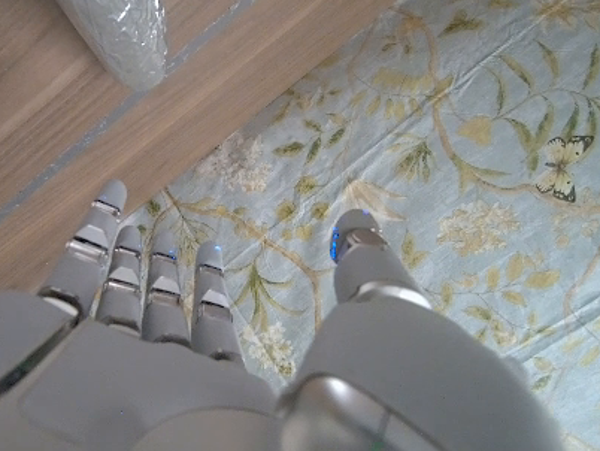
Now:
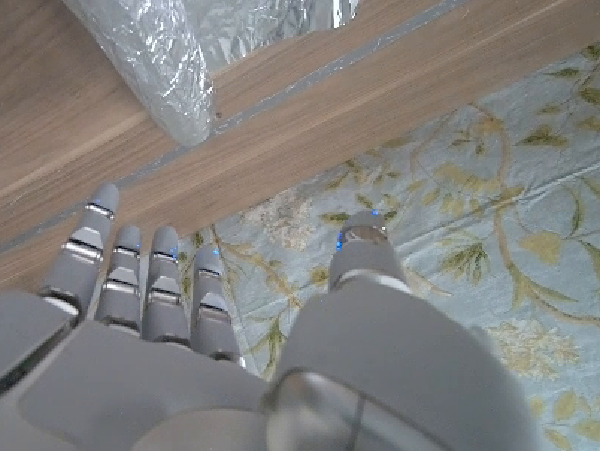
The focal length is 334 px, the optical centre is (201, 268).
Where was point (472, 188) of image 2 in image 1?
[409, 89]
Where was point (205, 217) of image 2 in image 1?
[157, 180]
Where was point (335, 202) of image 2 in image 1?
[284, 133]
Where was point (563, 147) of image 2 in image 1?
[479, 28]
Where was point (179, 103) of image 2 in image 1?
[136, 30]
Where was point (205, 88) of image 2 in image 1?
[159, 9]
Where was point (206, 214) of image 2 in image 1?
[158, 177]
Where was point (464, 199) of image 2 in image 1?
[404, 101]
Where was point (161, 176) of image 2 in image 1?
[109, 140]
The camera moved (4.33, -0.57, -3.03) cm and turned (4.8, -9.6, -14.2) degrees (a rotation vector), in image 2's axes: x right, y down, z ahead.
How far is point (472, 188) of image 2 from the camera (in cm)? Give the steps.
In image 1: (409, 89)
Lens distortion: small, but non-square pixels can throw off triangulation
Depth ≈ 49.0 cm
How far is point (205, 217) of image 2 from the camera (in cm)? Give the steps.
In image 1: (157, 180)
Lens distortion: small, but non-square pixels can throw off triangulation
Depth ≈ 59.3 cm
